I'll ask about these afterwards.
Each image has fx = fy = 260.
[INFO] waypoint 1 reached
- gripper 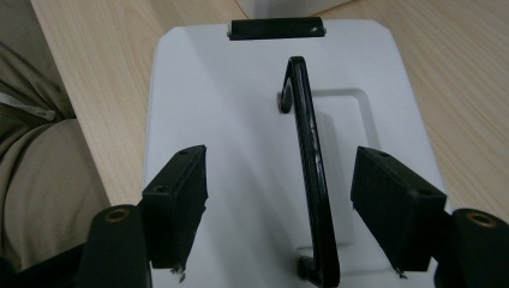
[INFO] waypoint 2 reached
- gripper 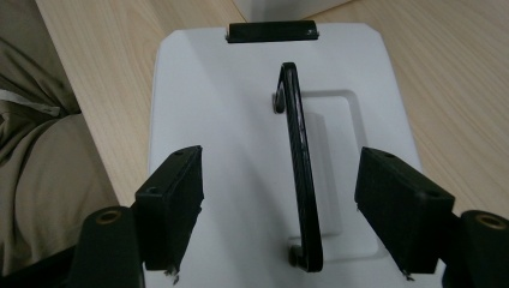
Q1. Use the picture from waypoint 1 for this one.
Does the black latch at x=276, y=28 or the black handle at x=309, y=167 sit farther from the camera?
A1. The black latch.

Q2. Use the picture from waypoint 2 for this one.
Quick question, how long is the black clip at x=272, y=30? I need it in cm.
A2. 6.8 cm.

